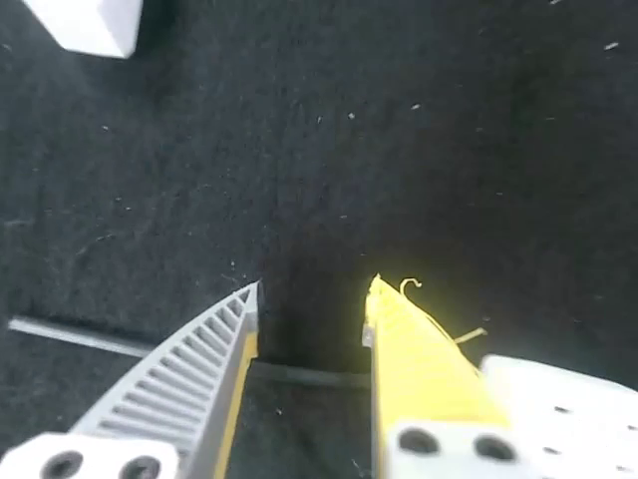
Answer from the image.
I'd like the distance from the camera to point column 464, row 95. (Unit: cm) 14.6 cm
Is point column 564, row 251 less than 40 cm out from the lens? yes
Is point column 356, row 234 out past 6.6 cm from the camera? yes
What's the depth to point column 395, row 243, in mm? 142 mm
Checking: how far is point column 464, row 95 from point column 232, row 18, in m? 0.076 m
